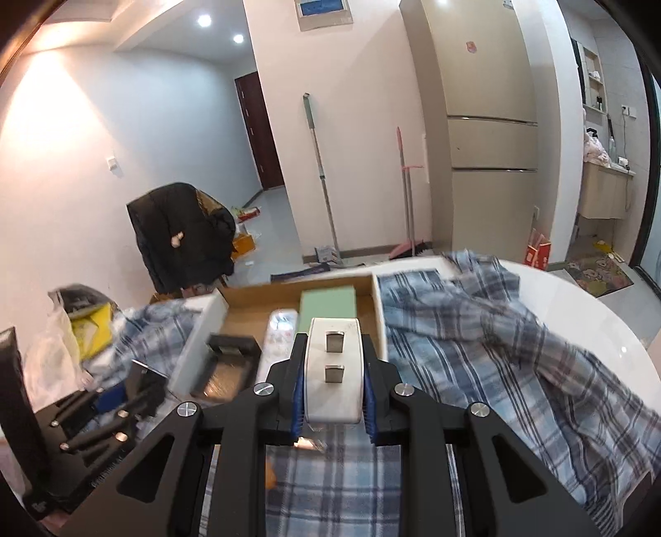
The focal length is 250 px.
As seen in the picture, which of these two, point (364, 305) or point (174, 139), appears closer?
point (364, 305)

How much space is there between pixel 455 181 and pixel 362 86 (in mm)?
805

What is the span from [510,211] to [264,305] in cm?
130.5

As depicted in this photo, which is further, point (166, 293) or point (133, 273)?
point (133, 273)

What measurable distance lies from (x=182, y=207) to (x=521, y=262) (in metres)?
2.025

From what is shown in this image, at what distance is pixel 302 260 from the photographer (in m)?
1.977

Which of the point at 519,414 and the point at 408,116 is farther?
the point at 408,116

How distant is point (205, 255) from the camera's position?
1.343 m

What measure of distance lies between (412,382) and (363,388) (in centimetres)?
18.2

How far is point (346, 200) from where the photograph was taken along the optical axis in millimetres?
1615

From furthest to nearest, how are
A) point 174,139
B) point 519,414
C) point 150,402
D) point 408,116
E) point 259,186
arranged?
point 259,186, point 174,139, point 408,116, point 519,414, point 150,402

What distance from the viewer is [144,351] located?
316 millimetres

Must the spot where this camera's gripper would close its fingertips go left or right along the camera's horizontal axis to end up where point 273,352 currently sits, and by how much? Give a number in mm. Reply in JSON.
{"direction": "left", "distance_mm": 67}

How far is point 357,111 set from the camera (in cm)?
128.5

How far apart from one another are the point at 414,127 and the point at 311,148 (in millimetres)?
656

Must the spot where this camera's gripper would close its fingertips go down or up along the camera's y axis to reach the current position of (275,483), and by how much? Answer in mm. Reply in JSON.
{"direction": "down", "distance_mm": 156}

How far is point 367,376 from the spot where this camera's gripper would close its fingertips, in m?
0.044

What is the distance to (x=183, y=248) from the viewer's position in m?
1.277

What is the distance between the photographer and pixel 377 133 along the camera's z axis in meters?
1.349

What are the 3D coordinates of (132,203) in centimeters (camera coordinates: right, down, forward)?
(-115.0, -42.5, 110.5)

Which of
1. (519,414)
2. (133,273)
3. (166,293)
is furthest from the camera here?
(133,273)

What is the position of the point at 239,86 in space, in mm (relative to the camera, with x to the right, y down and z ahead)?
(-1502, -3173, 3173)

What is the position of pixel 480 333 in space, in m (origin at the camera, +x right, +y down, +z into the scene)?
(0.170, 0.065, 0.244)

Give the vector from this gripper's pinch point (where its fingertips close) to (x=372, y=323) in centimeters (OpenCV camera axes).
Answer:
(5.3, 2.3, 18.2)

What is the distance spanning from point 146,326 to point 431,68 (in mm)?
1422

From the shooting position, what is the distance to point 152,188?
1.749m

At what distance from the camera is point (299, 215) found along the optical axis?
1.712 meters
